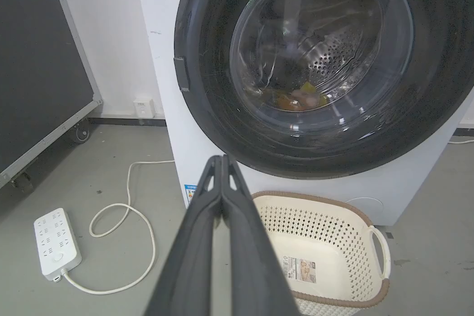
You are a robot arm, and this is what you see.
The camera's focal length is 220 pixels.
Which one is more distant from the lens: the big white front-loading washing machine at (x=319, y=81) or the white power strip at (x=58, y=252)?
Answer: the white power strip
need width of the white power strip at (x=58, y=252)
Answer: 10.7 cm
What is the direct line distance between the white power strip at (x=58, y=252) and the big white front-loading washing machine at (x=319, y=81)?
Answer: 82.7 cm
